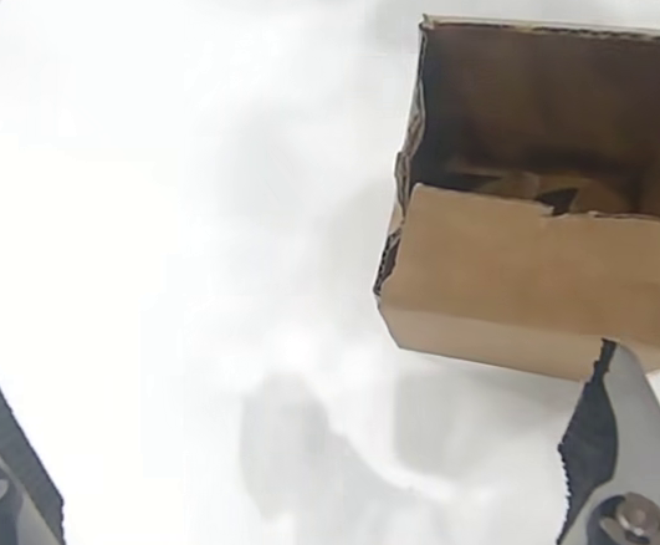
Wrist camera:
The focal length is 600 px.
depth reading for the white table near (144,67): 0.293 metres
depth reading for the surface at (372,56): 0.269 metres
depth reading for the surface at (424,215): 0.152 metres
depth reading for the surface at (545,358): 0.187 metres
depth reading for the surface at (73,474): 0.247 metres
